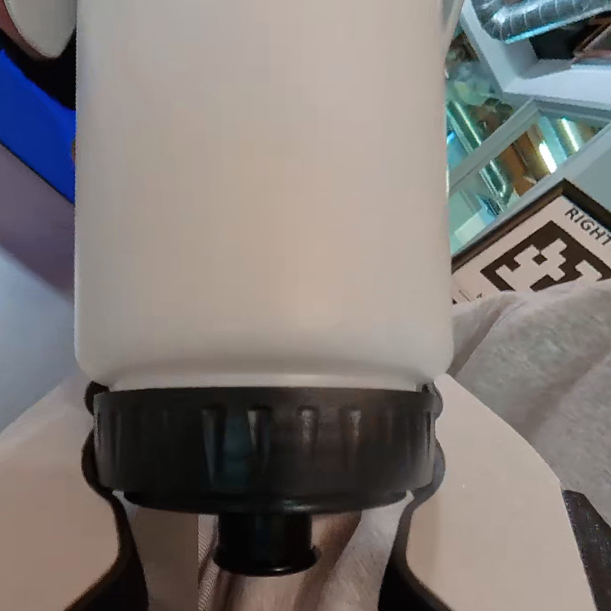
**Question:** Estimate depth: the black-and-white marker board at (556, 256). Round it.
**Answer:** ~89 centimeters

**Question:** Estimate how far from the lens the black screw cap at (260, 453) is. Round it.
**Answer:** ~7 centimeters

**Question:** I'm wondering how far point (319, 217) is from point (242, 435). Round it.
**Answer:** ~3 centimeters

